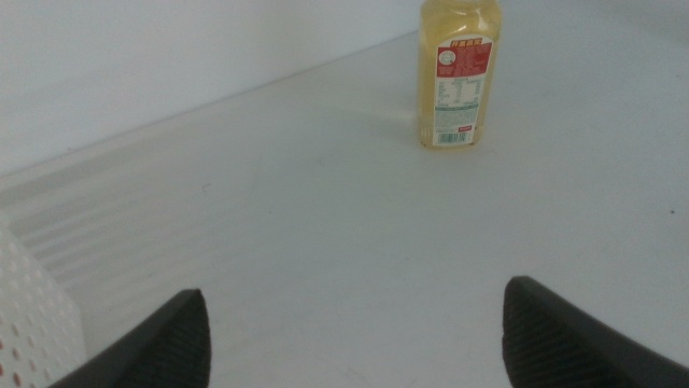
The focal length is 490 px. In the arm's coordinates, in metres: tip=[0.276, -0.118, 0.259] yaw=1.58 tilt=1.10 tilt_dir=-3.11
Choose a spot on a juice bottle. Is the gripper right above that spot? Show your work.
Juice bottle: pixel (458, 74)
Where the gripper would land: below the picture
Gap right in the picture ≈ 0.081 m
Gap up in the picture ≈ 0.268 m
Picture right, in the arm's axes = (cos(yaw), sin(yaw)) = (cos(1.58), sin(1.58)) = (-0.009, 1.000)
Picture up, in the arm's axes = (-sin(yaw), cos(yaw)) = (-1.000, -0.009)
Move = gap right · picture right + gap up · picture up = 0.081 · (-0.009, 1.000) + 0.268 · (-1.000, -0.009) = (-0.269, 0.079) m
New position = tip + move = (0.276, -0.118) + (-0.269, 0.079) = (0.007, -0.039) m
Length of the move = √((-0.269)² + 0.079²) = 0.280 m
Lined up (within 0.02 m)? 0.280 ≥ 0.02, so no
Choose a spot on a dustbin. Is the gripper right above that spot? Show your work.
Dustbin: pixel (26, 313)
Where the gripper would land: below the picture
Gap right in the picture ≈ -0.209 m
Gap up in the picture ≈ 0.093 m
Picture right, in the arm's axes = (cos(yaw), sin(yaw)) = (cos(1.58), sin(1.58)) = (-0.009, 1.000)
Picture up, in the arm's axes = (-sin(yaw), cos(yaw)) = (-1.000, -0.009)
Move = gap right · picture right + gap up · picture up = -0.209 · (-0.009, 1.000) + 0.093 · (-1.000, -0.009) = (-0.091, -0.210) m
New position = tip + move = (0.276, -0.118) + (-0.091, -0.210) = (0.185, -0.328) m
Length of the move = √((-0.091)² + (-0.210)²) = 0.229 m
Lined up (within 0.02 m)? 0.229 ≥ 0.02, so no
